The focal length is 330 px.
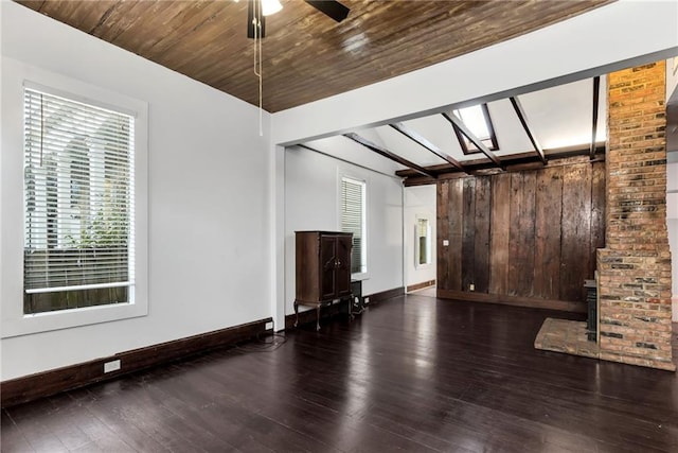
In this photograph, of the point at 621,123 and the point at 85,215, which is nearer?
the point at 85,215

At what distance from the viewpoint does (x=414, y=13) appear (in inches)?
105

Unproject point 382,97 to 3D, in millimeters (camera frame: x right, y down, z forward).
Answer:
(493, -1449, 3748)

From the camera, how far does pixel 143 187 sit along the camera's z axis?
3.44 meters

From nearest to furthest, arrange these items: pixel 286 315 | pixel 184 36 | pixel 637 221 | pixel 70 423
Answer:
pixel 70 423, pixel 184 36, pixel 637 221, pixel 286 315

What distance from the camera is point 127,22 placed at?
2902mm

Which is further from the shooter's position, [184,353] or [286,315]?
[286,315]

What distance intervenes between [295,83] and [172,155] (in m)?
1.61

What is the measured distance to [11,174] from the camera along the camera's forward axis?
265 centimetres

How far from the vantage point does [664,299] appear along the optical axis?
11.5 feet

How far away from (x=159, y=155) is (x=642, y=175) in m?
5.29

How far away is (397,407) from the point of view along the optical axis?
2676mm

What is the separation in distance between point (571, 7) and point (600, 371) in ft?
11.2

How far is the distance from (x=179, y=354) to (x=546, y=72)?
452cm

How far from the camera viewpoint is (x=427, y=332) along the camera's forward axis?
4.89m

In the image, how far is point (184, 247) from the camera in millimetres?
3814

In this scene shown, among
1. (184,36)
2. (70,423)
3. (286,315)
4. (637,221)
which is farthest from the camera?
(286,315)

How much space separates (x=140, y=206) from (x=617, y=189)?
206 inches

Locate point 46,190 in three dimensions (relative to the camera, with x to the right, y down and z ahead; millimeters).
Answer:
(-2502, -308, 2855)

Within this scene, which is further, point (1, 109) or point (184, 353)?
point (184, 353)

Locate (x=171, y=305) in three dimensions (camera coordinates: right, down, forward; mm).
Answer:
(-1847, 862, 3678)

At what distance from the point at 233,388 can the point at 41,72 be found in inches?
126

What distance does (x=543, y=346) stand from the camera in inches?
164
